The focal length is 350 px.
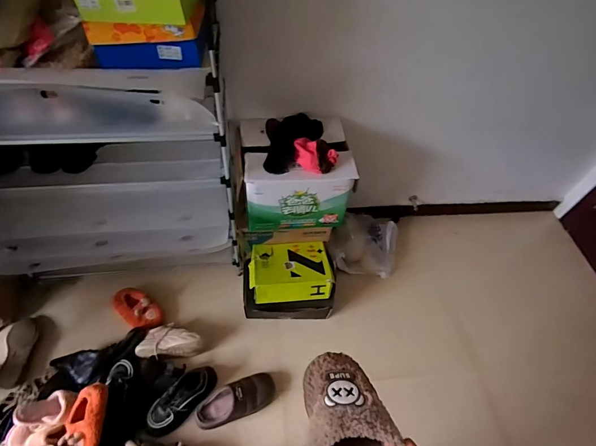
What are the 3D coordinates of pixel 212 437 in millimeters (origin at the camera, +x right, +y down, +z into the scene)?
(-296, 746, 1235)

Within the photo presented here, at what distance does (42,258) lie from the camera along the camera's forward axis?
1204 mm

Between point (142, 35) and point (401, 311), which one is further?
point (401, 311)

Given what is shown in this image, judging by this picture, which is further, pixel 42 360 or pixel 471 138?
pixel 471 138

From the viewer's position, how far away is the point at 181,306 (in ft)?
5.166

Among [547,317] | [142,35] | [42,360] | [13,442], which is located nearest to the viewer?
[142,35]

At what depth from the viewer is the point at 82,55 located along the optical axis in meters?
0.809

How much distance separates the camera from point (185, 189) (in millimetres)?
1127

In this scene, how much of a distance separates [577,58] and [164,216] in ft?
5.646

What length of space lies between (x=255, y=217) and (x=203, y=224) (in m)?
0.190

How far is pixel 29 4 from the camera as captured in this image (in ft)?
2.624

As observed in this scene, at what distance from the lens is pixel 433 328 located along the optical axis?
1.735 m

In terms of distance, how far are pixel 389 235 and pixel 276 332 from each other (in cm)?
71.3

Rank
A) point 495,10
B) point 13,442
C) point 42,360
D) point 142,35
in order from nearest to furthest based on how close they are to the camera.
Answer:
point 142,35, point 13,442, point 42,360, point 495,10

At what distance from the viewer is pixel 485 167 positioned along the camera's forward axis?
6.636ft

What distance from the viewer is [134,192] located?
3.600 ft

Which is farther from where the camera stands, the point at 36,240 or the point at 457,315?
the point at 457,315

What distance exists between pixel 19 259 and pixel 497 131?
7.084ft

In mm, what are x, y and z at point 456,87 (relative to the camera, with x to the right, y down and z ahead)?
(810, -691, 1812)

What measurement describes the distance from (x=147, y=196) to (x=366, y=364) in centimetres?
122.3

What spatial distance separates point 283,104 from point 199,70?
73.7 centimetres

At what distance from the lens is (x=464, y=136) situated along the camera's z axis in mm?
1954

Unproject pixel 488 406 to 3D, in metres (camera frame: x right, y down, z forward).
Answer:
(0.766, 0.736, 1.424)
